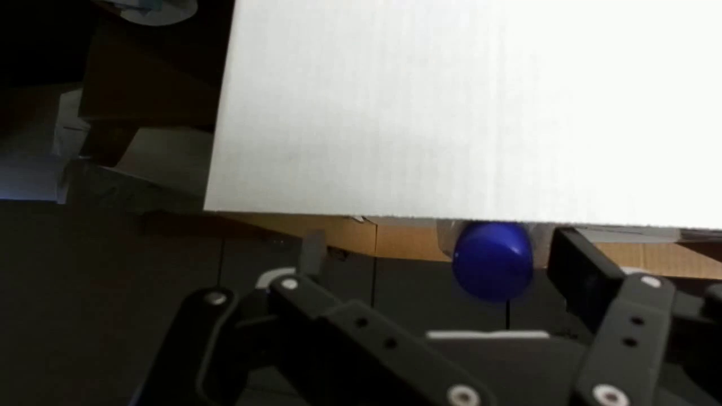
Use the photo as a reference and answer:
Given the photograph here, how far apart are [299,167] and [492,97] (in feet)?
0.293

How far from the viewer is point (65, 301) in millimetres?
3700

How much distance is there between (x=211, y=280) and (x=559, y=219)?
4.737 meters

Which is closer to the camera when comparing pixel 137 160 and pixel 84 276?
pixel 137 160

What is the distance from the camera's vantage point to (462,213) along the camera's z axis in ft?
0.538

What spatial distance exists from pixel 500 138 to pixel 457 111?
2.1cm

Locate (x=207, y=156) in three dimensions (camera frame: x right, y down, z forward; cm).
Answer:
(-88.4, -27.0, 234.8)

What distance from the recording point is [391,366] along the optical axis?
7.8 cm

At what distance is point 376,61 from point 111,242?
4544mm

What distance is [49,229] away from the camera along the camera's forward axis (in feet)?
11.792

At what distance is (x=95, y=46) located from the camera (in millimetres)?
1848

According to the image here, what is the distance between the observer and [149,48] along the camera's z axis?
171.8 centimetres

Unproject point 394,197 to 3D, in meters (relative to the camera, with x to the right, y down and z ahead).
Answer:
(0.013, -0.003, 0.174)

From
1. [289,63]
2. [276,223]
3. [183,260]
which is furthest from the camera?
[183,260]

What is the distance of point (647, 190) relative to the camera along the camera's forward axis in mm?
146

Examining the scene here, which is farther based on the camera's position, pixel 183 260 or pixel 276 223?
pixel 183 260

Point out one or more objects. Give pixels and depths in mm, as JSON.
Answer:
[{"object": "box wall", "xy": [451, 113], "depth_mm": 173}]

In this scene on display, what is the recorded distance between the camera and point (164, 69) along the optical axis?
1.679 meters
